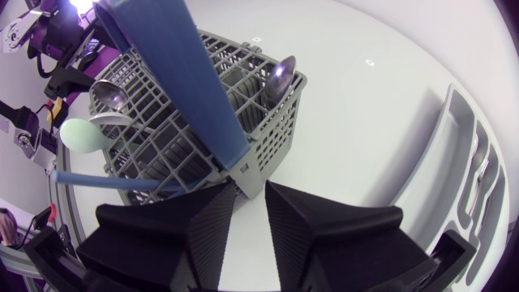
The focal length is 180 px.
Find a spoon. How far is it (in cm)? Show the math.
Position in the image: (280, 78)
Edges: (268, 75), (288, 87)
Apparent size = sqrt((288 - 268)^2 + (87 - 75)^2) = 23 px
Actual size ≈ 1.4 cm
Depth = focal length * actual size / apparent size = 180 * 1.4 / 23 = 11.0 cm
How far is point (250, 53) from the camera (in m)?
0.142
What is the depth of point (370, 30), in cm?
34.4
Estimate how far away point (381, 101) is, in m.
0.241
